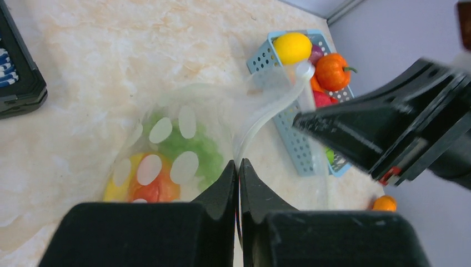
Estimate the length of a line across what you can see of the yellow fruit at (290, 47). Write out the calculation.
True size: about 7.1 cm
Edges: (276, 53), (310, 41)
Apparent size = sqrt((310 - 276)^2 + (53 - 41)^2) = 36 px
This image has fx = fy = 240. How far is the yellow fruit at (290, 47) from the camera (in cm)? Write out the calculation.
Distance = focal length * true size / apparent size = 240 * 7.1 / 36 = 47.3 cm
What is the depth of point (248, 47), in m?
0.53
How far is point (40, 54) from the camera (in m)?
0.30
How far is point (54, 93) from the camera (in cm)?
29.2
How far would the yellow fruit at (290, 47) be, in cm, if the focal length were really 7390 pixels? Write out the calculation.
Distance = focal length * true size / apparent size = 7390 * 7.1 / 36 = 1457.5 cm
